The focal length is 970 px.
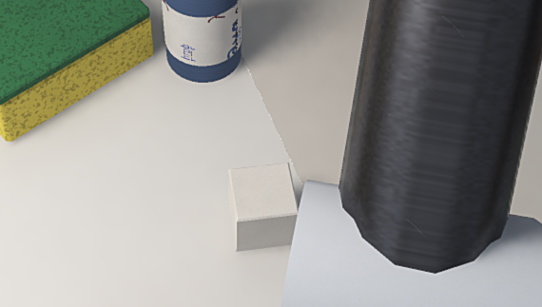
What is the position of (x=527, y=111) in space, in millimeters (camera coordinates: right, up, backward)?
(67, 11, -253)

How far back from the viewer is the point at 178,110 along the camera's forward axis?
1.791 feet

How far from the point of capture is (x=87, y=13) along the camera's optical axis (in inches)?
20.99

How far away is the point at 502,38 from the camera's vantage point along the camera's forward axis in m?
0.239

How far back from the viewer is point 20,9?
1.751ft

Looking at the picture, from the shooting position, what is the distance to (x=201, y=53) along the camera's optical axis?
21.12 inches

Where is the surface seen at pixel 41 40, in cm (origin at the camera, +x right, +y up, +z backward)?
(-12.3, 6.1, -52.1)

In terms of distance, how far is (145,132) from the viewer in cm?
53.7

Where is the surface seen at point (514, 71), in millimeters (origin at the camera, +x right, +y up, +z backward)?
(61, 20, -243)

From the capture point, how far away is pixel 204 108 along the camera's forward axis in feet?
1.796

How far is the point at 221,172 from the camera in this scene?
20.59 inches

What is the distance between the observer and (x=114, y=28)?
0.528 meters
